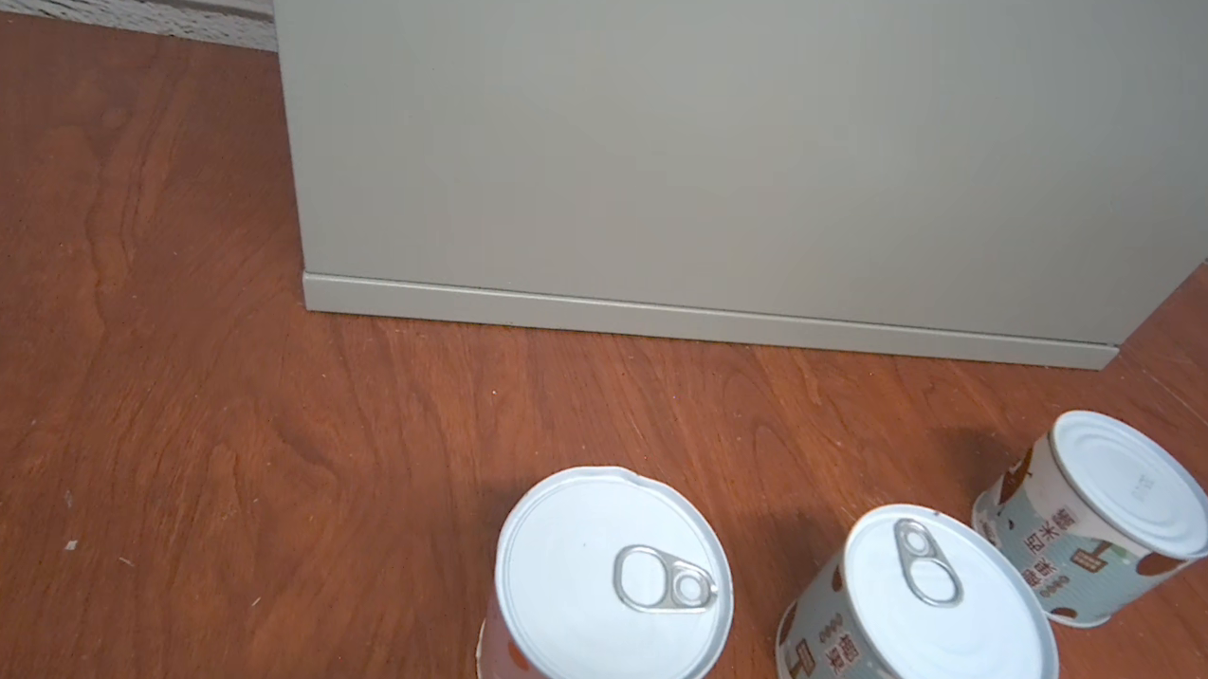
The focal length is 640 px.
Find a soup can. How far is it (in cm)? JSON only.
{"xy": [608, 623], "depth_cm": 18.8}
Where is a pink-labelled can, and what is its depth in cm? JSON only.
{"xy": [1094, 516], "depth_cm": 27.2}
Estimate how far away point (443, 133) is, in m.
0.274
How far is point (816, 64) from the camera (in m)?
0.278
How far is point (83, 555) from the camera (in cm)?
22.3
